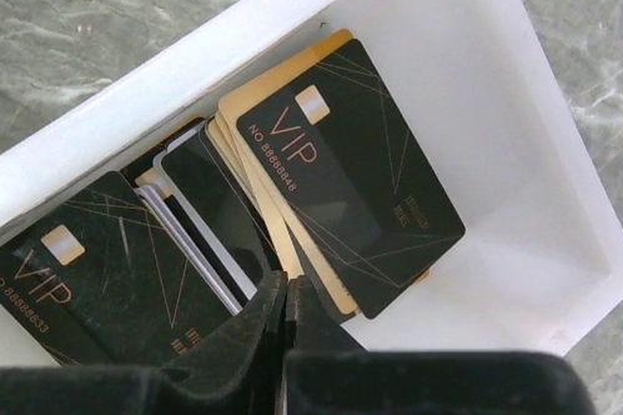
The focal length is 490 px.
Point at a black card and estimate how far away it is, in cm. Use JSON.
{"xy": [331, 139], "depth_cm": 16.2}
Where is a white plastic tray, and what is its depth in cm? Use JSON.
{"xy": [542, 264], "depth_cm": 15.1}
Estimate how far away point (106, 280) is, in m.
0.16
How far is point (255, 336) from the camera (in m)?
0.09
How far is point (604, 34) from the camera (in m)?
0.22
